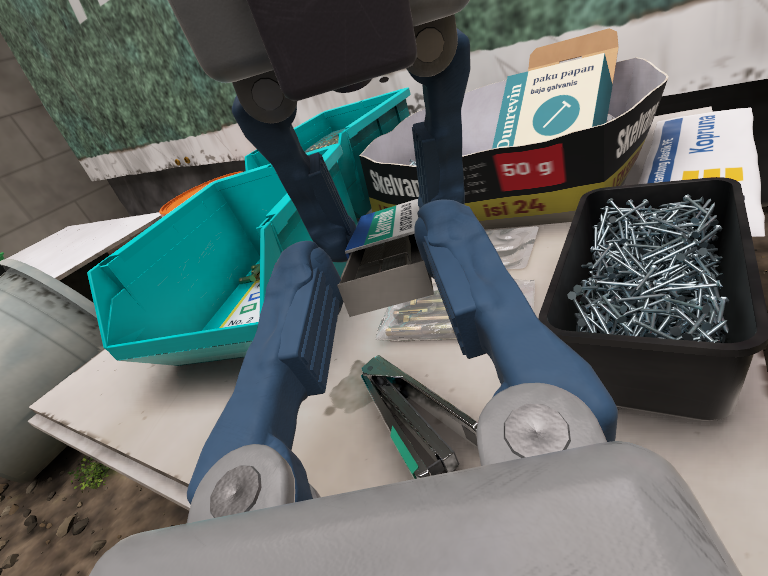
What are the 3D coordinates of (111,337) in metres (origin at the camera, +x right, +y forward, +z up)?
(-0.233, 0.359, -0.042)

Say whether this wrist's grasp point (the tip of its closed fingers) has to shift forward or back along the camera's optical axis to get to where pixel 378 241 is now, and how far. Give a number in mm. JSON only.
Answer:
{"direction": "forward", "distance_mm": 20}

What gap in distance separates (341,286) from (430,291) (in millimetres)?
25

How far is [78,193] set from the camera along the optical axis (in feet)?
6.641

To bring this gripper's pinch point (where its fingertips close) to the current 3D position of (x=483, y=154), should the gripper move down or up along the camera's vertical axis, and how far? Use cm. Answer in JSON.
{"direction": "up", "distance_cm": 11.0}

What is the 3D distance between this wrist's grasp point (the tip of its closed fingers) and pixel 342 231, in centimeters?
4.4

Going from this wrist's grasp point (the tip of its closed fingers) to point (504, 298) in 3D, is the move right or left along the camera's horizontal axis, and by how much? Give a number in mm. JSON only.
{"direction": "right", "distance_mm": 26}

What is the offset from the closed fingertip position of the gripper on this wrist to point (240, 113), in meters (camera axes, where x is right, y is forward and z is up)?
(-0.043, 0.008, 0.045)

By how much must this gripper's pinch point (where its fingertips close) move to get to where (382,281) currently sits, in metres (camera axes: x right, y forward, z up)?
(0.001, -0.004, -0.008)

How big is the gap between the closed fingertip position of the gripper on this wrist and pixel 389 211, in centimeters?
6.7

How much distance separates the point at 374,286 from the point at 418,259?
0.035 metres

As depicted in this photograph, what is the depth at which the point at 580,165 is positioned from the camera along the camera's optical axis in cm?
35.9

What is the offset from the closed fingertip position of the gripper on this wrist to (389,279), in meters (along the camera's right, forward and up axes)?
(0.003, -0.004, -0.007)

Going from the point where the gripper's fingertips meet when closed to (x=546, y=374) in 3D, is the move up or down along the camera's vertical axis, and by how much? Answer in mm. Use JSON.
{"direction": "down", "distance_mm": 24}

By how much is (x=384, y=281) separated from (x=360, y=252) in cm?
4.6

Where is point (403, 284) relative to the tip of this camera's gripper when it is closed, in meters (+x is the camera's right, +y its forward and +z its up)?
(0.007, -0.004, -0.009)

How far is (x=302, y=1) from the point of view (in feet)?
0.270

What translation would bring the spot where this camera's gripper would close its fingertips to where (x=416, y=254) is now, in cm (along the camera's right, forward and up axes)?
(1.4, 3.4, 0.3)

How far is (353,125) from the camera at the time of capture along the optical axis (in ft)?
1.758

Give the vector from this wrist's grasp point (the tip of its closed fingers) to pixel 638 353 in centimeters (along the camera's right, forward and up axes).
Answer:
(11.8, 6.9, -4.0)
